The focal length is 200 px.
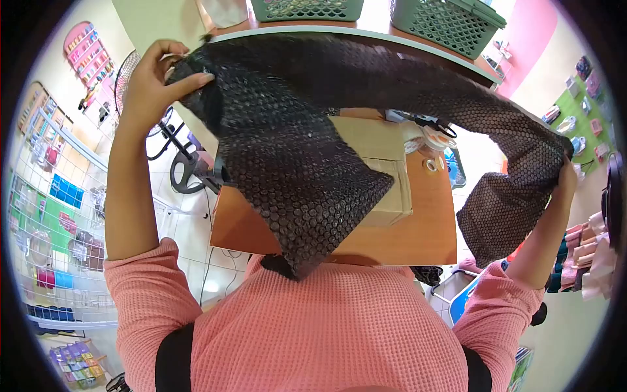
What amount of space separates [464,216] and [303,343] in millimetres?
596

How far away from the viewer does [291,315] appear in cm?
20.7

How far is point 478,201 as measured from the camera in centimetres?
44.3

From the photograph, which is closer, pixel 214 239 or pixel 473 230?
pixel 214 239

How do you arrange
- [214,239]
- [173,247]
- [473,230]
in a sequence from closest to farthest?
1. [173,247]
2. [214,239]
3. [473,230]

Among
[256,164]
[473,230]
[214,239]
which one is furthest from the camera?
[473,230]

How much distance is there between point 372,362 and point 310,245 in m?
0.153

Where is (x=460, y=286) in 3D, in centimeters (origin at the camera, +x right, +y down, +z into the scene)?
(93.1, 53.5, 95.4)

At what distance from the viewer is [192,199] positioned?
1.182 m

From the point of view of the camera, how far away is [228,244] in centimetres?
40.7

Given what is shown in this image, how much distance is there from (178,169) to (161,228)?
0.551 meters

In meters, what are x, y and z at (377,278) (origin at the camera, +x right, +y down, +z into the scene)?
(0.094, 0.113, 0.275)

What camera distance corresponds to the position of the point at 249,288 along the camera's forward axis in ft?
0.791

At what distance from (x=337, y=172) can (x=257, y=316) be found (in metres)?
0.229

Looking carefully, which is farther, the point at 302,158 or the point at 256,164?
the point at 302,158

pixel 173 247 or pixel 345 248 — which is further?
pixel 345 248

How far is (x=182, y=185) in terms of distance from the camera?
1214 mm

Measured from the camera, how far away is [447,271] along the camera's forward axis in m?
1.064

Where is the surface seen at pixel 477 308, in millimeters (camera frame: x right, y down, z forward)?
(301, 197, 240)

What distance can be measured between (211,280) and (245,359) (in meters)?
1.084

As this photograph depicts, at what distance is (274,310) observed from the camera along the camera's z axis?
203mm

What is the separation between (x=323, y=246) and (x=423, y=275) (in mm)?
556

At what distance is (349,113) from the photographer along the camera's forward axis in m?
0.558
